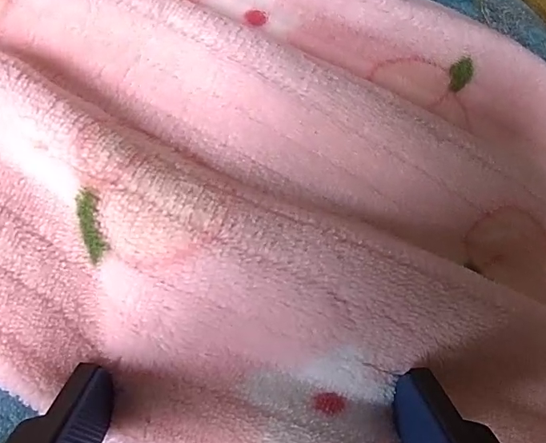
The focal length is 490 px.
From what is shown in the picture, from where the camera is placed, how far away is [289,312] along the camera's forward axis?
10.8cm

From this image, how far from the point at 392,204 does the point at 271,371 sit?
0.211 feet

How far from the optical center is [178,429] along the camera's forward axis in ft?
0.332

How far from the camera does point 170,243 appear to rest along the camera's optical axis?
0.107 metres

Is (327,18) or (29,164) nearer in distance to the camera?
(29,164)

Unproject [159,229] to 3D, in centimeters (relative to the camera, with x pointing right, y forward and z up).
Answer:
(-2.5, 10.7, -0.2)

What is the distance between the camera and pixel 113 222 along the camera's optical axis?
107 millimetres

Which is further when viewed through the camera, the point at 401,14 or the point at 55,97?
the point at 401,14

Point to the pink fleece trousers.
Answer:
(207, 174)

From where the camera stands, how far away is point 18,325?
0.099 metres

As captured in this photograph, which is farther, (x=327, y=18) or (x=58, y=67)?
(x=327, y=18)

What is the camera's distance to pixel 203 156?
13.1 cm

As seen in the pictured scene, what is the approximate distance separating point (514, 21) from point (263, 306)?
333mm

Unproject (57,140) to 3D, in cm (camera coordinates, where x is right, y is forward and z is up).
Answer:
(-5.1, 10.7, 2.0)

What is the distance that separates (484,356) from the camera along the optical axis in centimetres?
11.7

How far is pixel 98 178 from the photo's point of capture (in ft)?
0.351

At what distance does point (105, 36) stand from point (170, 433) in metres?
0.112

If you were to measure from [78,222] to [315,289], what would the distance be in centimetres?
5.6
